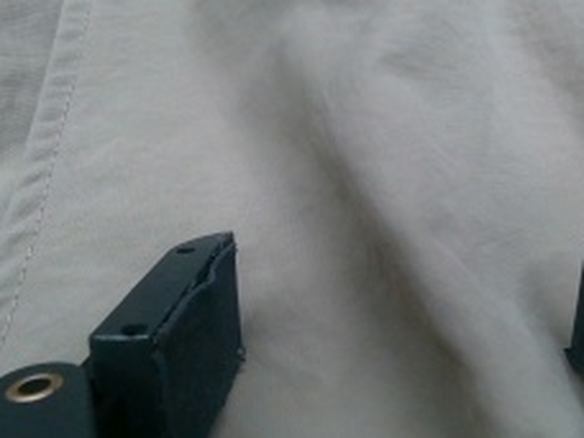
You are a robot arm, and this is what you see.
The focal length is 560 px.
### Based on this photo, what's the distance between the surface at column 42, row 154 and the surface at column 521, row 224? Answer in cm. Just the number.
10.8

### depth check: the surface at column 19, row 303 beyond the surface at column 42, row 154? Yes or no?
No.

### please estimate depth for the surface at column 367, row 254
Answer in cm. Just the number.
11.3

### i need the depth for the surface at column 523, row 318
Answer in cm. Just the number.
9.9

